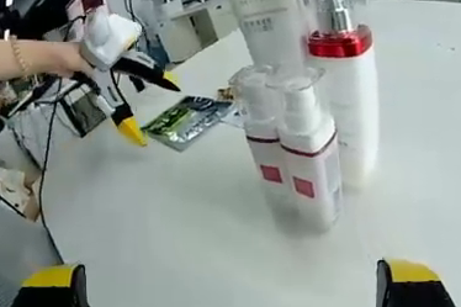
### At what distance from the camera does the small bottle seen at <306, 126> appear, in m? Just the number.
0.134

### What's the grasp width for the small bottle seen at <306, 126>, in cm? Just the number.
3.2

